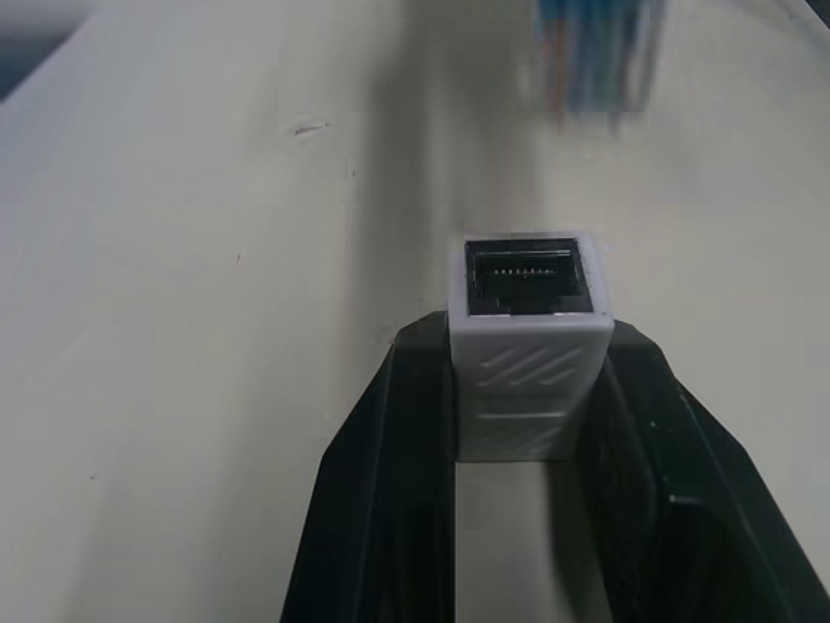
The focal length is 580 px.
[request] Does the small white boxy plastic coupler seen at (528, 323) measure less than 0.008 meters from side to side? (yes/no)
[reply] No.
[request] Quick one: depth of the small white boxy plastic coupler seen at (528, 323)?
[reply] 0.072 meters.
